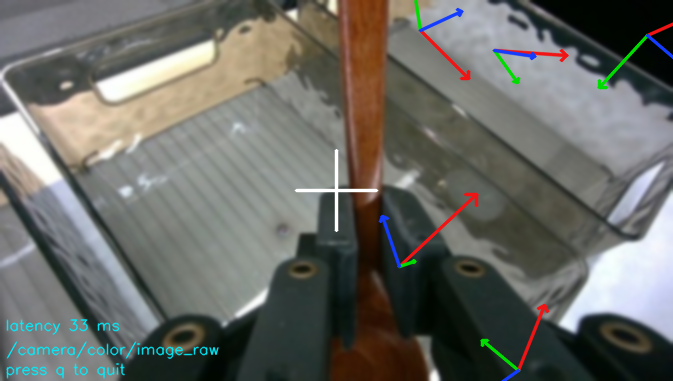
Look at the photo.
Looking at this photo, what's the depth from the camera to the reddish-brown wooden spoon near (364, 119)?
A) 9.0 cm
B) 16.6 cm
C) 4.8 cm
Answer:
A) 9.0 cm
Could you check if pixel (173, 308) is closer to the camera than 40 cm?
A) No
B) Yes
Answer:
B) Yes
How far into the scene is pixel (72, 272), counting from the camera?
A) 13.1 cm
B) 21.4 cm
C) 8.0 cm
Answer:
A) 13.1 cm
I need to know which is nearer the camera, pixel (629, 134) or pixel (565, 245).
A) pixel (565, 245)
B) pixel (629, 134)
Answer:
A) pixel (565, 245)
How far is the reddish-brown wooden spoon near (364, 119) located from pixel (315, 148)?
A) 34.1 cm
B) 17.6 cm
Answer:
B) 17.6 cm
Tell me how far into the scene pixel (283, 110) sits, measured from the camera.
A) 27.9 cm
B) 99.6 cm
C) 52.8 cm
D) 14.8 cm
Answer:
A) 27.9 cm
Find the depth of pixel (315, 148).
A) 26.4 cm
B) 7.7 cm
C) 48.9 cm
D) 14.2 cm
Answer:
A) 26.4 cm
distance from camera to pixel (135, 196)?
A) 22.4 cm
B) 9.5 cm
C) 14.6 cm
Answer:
A) 22.4 cm
